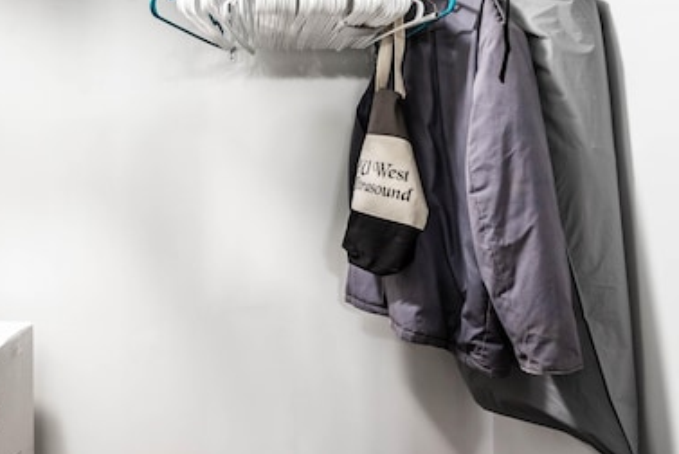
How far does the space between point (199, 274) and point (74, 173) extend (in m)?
0.42

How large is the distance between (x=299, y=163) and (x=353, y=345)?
50cm

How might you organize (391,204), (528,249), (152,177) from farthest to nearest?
1. (152,177)
2. (391,204)
3. (528,249)

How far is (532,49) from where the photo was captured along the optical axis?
1191mm

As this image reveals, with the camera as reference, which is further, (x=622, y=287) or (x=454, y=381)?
(x=454, y=381)

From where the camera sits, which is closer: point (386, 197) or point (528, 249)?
point (528, 249)

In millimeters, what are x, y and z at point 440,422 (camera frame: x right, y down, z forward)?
(257, 511, 1711)

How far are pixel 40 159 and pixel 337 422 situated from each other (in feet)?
3.45

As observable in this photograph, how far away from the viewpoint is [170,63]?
1.53 meters

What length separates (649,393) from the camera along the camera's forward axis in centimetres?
117

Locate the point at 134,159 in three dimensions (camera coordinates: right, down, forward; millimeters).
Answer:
(-546, -179, 1550)

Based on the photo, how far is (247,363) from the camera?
64.4 inches

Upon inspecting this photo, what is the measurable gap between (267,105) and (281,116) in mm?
48

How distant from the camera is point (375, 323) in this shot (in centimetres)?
167

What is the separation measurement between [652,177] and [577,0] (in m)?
0.36

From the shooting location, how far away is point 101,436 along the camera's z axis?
1595 millimetres

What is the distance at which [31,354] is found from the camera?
1470mm

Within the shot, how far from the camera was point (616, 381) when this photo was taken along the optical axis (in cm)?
116

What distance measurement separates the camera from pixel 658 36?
1.08m

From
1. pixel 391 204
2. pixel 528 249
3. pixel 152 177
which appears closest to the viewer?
pixel 528 249

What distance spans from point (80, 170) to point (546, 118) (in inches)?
44.4

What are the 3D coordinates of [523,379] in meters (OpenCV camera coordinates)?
(0.36, 0.30, 1.31)

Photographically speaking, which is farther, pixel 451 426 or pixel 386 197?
pixel 451 426
